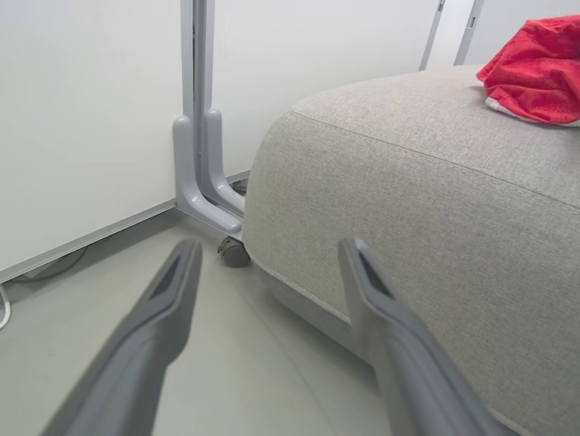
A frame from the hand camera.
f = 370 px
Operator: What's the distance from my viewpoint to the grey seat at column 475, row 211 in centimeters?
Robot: 32.1 centimetres
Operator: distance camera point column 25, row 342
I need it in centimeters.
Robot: 50.5 centimetres
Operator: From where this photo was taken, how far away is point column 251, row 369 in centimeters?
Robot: 51.7 centimetres
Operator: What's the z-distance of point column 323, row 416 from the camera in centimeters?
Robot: 46.9 centimetres
